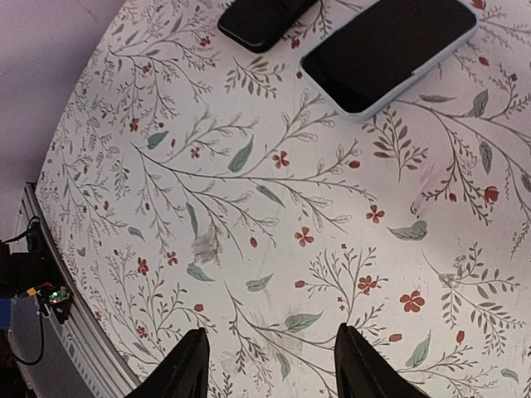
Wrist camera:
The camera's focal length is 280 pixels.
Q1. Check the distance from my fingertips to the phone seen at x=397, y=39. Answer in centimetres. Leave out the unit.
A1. 21.5

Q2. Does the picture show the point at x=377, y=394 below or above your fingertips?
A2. below

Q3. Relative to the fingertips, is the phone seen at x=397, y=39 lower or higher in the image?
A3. higher

